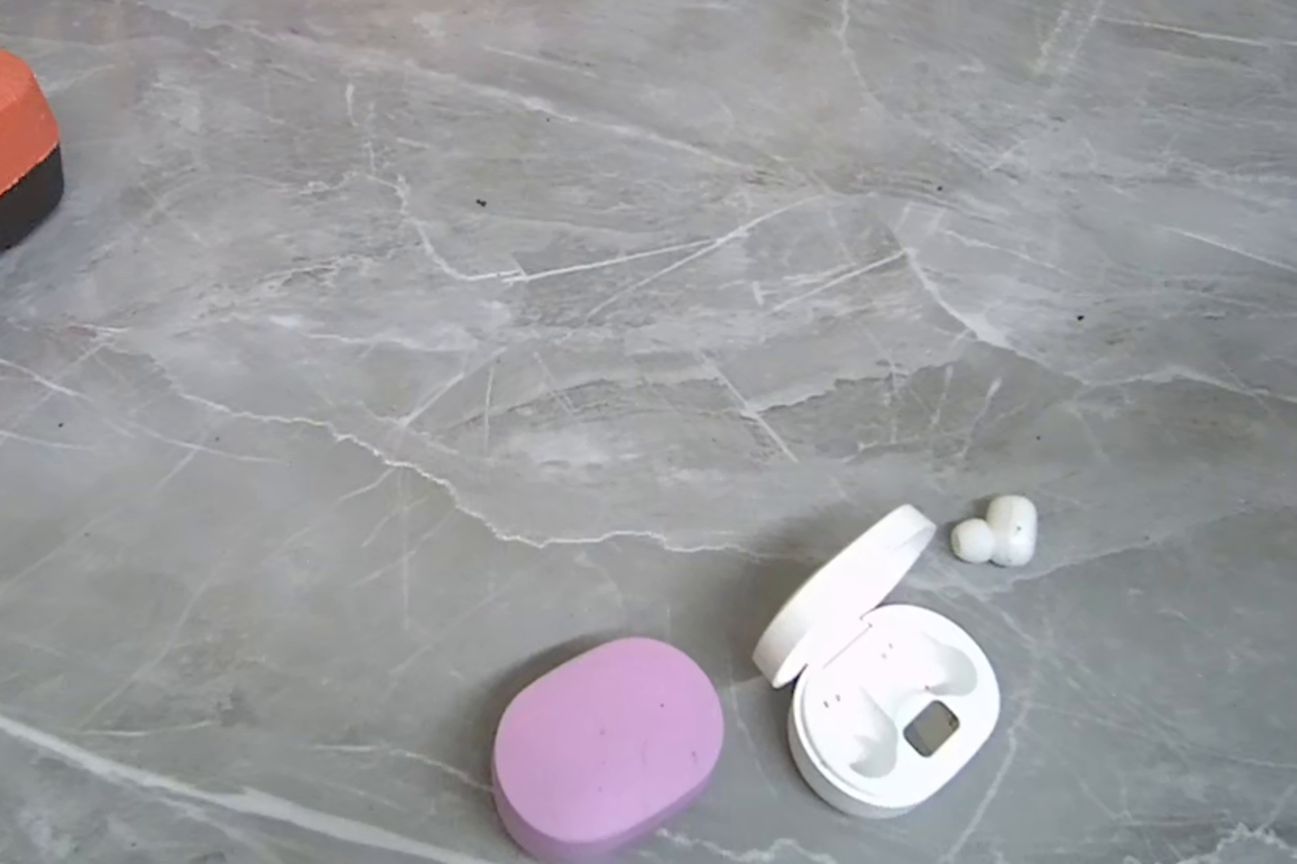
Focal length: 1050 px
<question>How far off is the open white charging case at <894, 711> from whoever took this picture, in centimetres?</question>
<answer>roughly 26.9 centimetres</answer>
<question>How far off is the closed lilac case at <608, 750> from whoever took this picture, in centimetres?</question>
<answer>roughly 25.1 centimetres</answer>
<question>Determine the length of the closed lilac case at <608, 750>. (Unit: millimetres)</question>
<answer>roughly 60 millimetres</answer>
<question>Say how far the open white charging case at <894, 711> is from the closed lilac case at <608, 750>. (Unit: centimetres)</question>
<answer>roughly 7.7 centimetres</answer>
